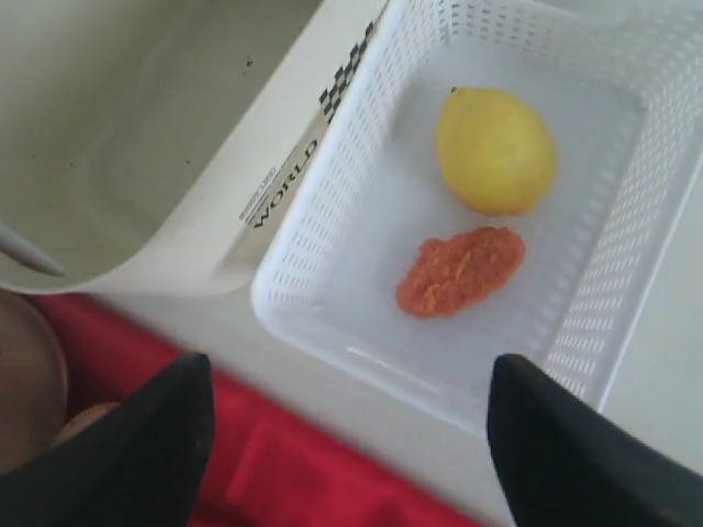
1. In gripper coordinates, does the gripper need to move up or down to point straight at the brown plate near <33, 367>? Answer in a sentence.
In the gripper's own frame, the vertical direction toward the brown plate near <33, 367> is down.
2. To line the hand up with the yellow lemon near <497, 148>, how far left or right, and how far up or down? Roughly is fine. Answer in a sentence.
Slide 0.07 meters to the right and 0.02 meters up.
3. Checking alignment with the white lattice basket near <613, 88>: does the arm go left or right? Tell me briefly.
Right, no doubt.
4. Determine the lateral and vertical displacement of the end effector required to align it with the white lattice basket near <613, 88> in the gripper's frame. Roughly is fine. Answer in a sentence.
The alignment correction needed for the white lattice basket near <613, 88> in the gripper's own frame is 0.15 meters to the right and 0.05 meters up.
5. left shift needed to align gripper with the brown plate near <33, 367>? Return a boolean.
true
